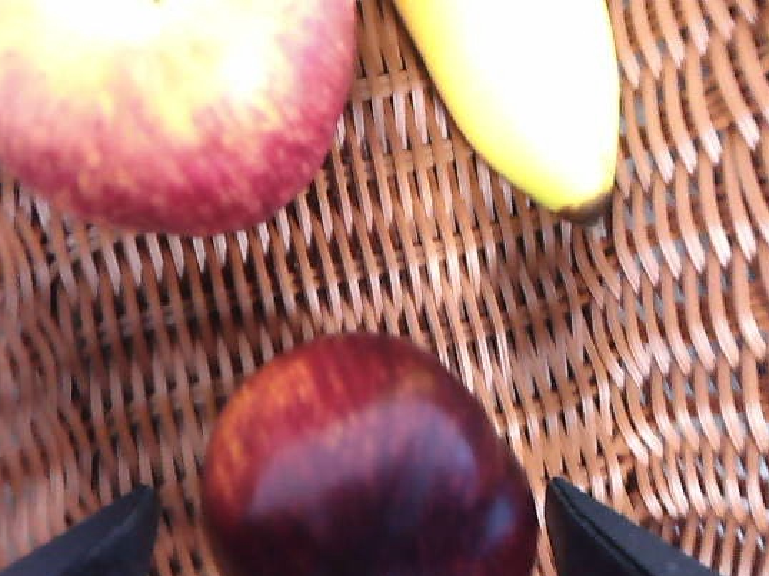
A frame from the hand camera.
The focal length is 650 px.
- A scanner reads this picture one horizontal line at a time, beginning with the top line. Which of the plum or the red-yellow apple does it reach first?
- the red-yellow apple
- Which has fewer pixel columns between it and the image's right edge: the red-yellow apple or the banana?
- the banana
